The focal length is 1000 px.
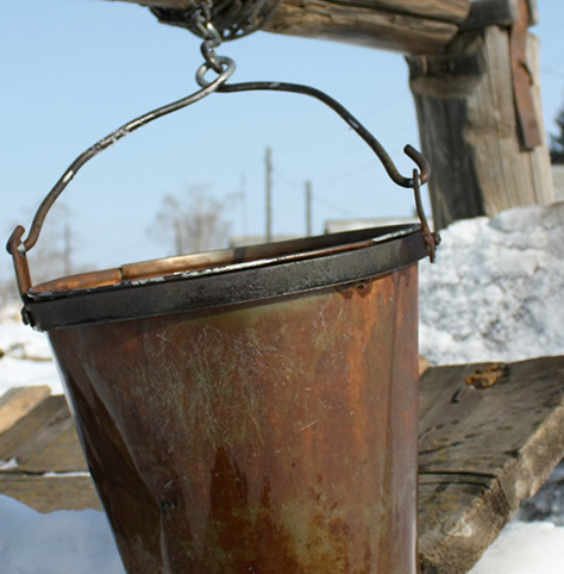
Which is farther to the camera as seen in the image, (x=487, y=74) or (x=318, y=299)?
(x=487, y=74)

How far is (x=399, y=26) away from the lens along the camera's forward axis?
3.19 m

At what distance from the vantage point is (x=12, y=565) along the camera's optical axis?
1971 mm

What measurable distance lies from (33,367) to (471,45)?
40.8 ft

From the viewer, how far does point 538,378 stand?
2.39m

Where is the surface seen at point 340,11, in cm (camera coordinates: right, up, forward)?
(17, 82, 295)

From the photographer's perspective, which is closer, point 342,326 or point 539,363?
point 342,326

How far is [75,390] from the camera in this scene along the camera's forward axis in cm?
152

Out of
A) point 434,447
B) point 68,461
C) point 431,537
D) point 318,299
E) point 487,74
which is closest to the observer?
point 318,299

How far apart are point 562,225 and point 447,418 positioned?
1.00 meters

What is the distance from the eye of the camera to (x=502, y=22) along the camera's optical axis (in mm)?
3507

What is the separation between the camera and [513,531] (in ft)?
7.59

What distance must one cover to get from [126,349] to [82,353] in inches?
3.2

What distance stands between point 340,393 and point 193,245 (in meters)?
50.1

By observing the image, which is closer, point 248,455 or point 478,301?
point 248,455

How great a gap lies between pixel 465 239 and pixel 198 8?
5.06ft

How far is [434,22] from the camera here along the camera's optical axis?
3334 mm

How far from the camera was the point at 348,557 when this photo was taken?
1.49 metres

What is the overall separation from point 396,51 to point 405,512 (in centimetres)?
220

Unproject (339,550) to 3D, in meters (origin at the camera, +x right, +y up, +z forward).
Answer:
(0.08, -0.38, 1.48)

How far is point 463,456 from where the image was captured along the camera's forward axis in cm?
212

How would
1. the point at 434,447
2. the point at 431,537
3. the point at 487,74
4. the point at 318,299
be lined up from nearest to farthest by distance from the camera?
the point at 318,299
the point at 431,537
the point at 434,447
the point at 487,74

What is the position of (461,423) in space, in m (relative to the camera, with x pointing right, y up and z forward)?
(0.42, -0.32, 2.37)
